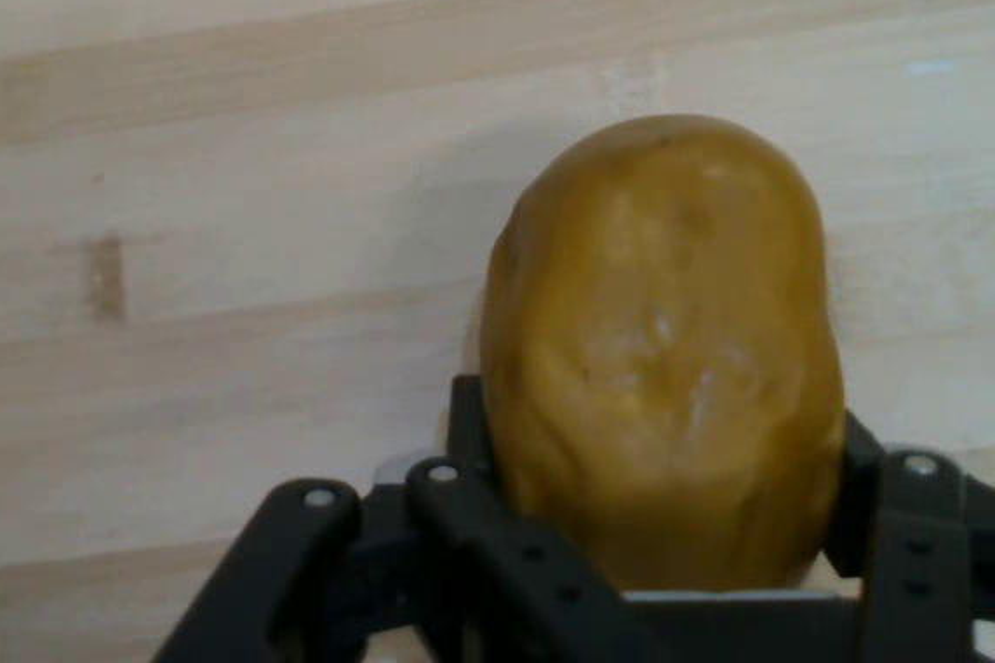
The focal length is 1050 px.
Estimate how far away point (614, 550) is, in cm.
13.7
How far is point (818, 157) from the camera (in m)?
0.230
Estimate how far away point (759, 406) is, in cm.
14.0
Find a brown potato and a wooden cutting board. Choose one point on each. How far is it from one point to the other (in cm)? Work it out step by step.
Brown potato: pixel (665, 394), depth ≈ 13.9 cm
Wooden cutting board: pixel (197, 200), depth ≈ 24.1 cm
Gap across the image ≈ 9.0 cm
Depth gap = 24.1 - 13.9 = 10.2 cm
Distance = √(gap across the image² + depth gap²) = √(9.0² + 10.2²) = 13.6 cm
